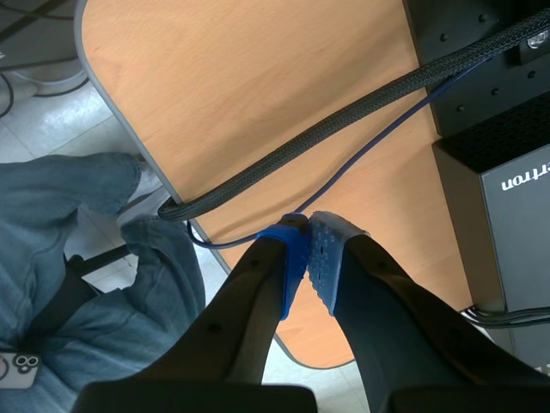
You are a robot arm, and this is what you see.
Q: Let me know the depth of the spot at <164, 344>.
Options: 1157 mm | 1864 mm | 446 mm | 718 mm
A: 718 mm
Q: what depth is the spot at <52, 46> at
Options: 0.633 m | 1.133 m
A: 0.633 m
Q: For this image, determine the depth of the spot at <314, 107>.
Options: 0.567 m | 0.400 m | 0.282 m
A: 0.282 m
